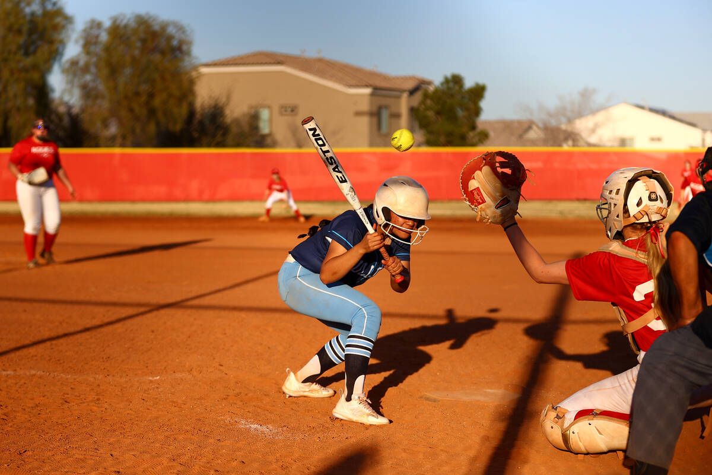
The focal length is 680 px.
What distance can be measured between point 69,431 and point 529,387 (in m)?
3.33

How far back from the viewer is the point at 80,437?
4.18 m

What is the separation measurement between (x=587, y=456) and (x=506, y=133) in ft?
193

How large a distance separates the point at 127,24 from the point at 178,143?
617 centimetres

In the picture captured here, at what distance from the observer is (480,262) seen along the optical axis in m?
12.2

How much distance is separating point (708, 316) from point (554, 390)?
2512 millimetres

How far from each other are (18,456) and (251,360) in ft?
7.76

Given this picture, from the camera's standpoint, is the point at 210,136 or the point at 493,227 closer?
the point at 493,227

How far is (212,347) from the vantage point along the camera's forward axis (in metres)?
6.41

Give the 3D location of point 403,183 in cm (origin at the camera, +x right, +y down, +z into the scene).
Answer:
(30, -34, 427)

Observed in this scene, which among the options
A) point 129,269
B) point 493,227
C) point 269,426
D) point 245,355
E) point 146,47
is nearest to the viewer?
point 269,426

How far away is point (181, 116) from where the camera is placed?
110 ft

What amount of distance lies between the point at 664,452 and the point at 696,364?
0.44 metres

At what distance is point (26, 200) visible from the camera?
34.2ft

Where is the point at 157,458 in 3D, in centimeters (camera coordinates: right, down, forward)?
(-113, 125, 387)

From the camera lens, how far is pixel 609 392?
387 centimetres

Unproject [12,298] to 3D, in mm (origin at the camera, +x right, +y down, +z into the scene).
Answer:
(-4347, 769, 8609)

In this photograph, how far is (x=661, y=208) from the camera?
3.52 meters

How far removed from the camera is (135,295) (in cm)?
891

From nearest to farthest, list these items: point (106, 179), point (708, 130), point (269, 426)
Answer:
point (269, 426) → point (106, 179) → point (708, 130)

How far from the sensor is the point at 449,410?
4785 mm

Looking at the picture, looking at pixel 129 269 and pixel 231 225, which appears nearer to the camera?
pixel 129 269

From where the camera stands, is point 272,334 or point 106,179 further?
point 106,179
